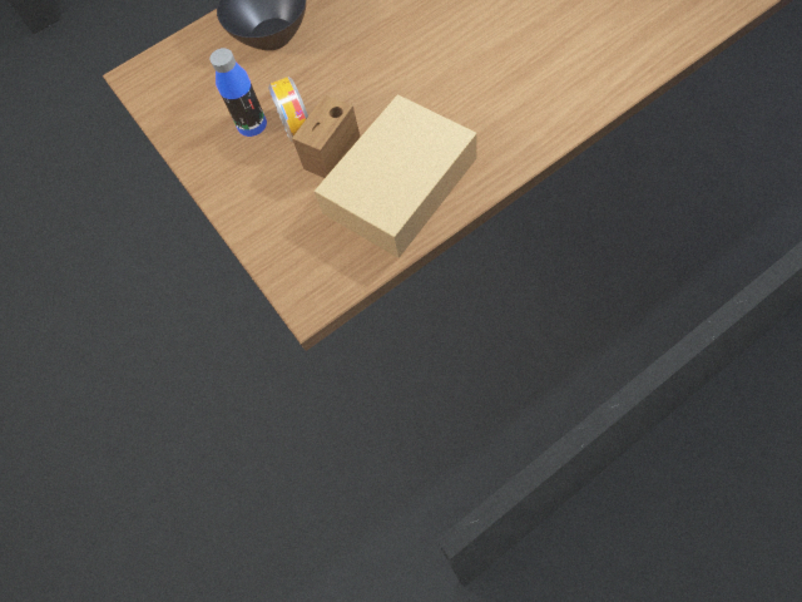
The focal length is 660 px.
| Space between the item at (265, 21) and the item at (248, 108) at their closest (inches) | 3.4 |
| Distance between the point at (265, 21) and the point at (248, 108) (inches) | 8.9 |
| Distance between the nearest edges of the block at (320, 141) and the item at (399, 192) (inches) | 1.0 |
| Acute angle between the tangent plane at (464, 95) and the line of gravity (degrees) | 90 |
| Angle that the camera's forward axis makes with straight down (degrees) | 26 |
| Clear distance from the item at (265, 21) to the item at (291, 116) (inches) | 3.5 |
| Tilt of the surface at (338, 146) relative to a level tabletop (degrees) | 90 |
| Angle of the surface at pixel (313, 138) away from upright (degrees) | 89 |
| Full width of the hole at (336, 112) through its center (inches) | 0.8 |
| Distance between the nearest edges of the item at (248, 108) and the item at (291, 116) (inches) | 0.8 |
